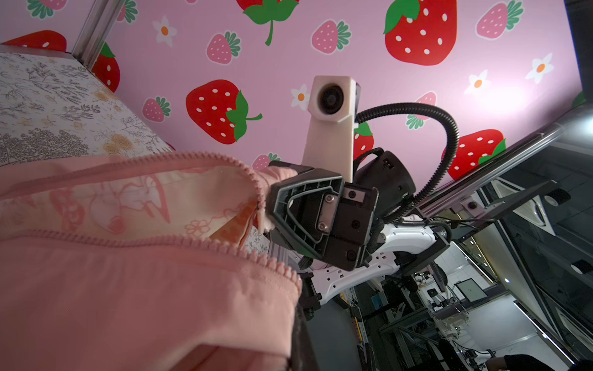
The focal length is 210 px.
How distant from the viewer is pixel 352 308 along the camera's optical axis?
2.802ft

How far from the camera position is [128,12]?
0.546 metres

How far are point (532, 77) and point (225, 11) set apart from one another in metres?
0.800

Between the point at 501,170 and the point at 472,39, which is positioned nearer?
the point at 472,39

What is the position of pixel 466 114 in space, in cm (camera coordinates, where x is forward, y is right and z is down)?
(61.9, 47.6, -18.5)

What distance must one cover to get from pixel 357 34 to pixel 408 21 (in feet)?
0.390

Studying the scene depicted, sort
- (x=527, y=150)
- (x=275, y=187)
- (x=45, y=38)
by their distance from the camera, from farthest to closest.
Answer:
1. (x=527, y=150)
2. (x=45, y=38)
3. (x=275, y=187)

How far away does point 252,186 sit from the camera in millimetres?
107

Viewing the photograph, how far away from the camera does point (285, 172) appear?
128 mm

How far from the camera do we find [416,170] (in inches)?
27.07

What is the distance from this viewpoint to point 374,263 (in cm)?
45.3

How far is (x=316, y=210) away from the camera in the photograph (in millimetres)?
161

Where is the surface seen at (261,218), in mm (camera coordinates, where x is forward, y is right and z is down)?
(108, -19, 16)

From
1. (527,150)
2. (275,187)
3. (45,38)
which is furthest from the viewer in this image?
(527,150)

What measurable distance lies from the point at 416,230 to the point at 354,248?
0.309 metres

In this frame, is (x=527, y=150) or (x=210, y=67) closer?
(x=210, y=67)

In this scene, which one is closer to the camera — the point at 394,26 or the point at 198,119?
the point at 394,26

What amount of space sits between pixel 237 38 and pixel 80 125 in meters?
0.405

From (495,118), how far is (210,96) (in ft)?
2.662

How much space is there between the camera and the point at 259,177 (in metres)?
0.109

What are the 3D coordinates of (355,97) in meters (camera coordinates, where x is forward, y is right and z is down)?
(0.175, 0.047, -0.066)

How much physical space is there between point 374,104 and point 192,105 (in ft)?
1.734

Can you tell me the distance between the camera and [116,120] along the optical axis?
1.675 feet
